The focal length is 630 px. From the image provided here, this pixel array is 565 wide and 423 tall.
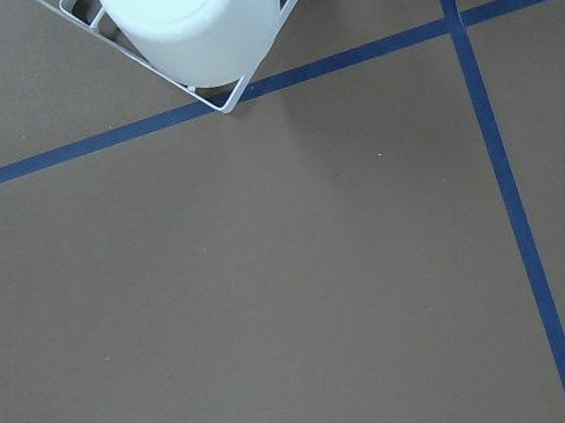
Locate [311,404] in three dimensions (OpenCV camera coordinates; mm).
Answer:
(18, 122, 398)

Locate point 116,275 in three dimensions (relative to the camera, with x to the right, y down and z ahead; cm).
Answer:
(-10.8, 4.2, 41.9)

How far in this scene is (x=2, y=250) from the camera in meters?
0.433

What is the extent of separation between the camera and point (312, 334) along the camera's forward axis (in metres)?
0.397

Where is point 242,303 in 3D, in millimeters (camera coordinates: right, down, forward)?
(-25, 59, 405)

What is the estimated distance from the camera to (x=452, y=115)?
380 mm

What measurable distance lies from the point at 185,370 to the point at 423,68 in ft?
0.803

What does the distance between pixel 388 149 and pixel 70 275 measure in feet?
0.736

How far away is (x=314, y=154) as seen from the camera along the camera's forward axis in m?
0.395

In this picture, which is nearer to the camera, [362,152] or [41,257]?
[362,152]

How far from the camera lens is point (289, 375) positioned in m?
0.400

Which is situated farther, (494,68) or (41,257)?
(41,257)

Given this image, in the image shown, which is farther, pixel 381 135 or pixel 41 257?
pixel 41 257

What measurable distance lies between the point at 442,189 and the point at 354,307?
91 mm

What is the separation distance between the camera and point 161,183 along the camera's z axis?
0.413 m

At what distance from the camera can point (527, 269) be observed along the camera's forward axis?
37.4 centimetres

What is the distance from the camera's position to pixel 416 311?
38.6 cm

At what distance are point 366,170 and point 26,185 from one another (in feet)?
0.748

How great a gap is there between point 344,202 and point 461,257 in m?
0.079

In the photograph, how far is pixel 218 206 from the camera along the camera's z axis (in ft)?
1.334

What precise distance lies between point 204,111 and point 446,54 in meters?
0.156
